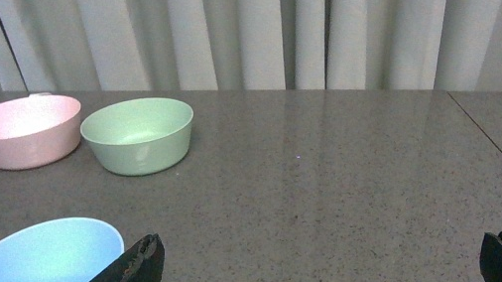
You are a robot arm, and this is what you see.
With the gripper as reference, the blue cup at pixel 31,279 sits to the left.
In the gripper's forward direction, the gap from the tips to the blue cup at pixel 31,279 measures 84 mm.
